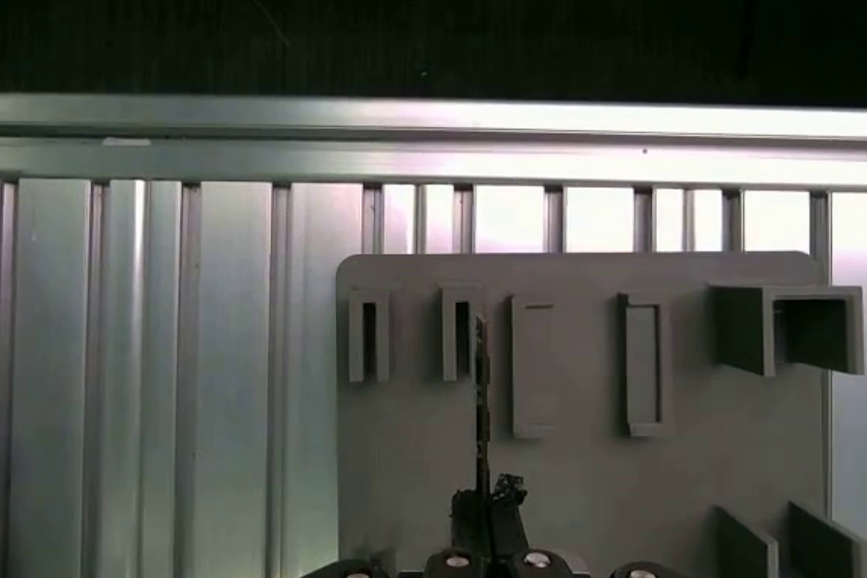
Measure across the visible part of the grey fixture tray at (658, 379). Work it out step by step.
Physical size ≈ 21.0 cm
Edges: (339, 434), (825, 434)
Size in the image = 825 − 339 = 486 px
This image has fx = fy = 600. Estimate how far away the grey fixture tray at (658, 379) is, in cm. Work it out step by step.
Distance = focal length × physical size / size in the image = 600 × 21.0 / 486 = 25.9 cm
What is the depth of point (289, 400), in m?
0.256
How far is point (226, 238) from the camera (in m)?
0.257
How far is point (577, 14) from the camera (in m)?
1.077
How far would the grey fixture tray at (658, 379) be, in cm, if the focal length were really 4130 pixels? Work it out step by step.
Distance = focal length × physical size / size in the image = 4130 × 21.0 / 486 = 178.5 cm
